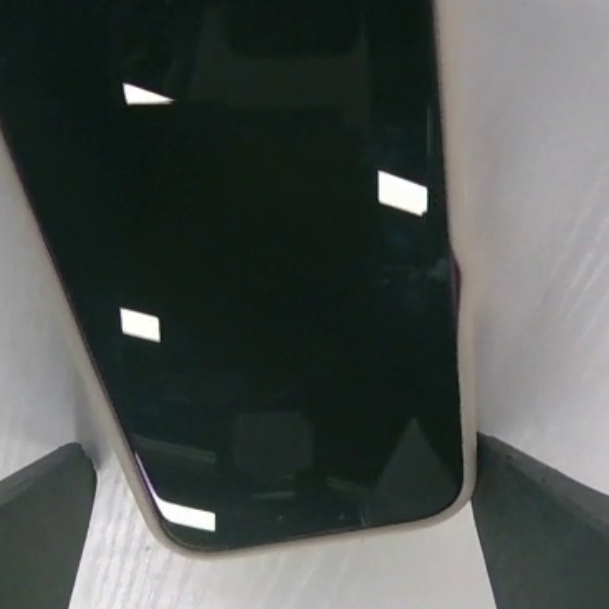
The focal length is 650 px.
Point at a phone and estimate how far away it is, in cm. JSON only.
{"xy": [224, 131], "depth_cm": 10.5}
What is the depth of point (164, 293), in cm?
11.9
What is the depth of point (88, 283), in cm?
11.8
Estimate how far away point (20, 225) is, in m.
0.123
